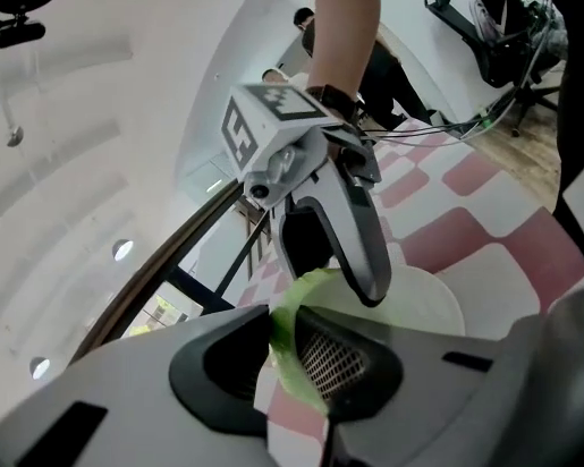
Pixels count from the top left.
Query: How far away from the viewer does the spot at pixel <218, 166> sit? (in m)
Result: 3.746 m
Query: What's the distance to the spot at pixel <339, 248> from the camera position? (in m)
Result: 0.107 m
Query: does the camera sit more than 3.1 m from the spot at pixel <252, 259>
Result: no
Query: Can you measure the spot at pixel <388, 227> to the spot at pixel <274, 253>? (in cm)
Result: 34.6 cm
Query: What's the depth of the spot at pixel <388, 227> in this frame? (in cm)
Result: 22.9 cm
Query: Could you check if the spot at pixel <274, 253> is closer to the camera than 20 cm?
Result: no
